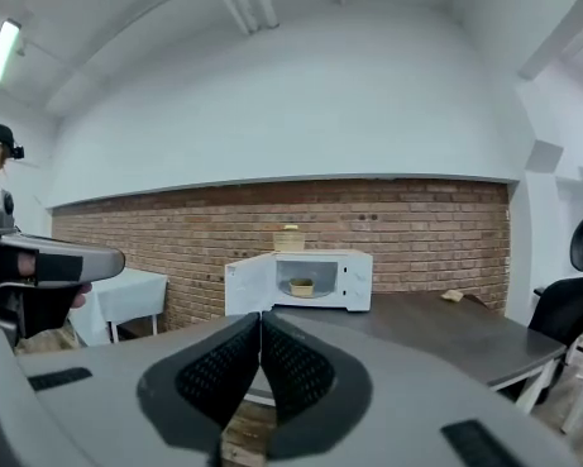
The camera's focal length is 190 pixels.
Tell me how far into the scene the spot at pixel (270, 209) sits, measured from the camera.
1. 1142 mm
2. 2346 mm
1.
Compute the norm of the vector from the spot at pixel (238, 180) to the spot at pixel (270, 209).
1. 549 mm
2. 1171 mm
3. 258 mm
4. 121 mm
3.
I want to know how far the spot at pixel (146, 155) is from the camera.
1. 1135 mm
2. 609 mm
1.
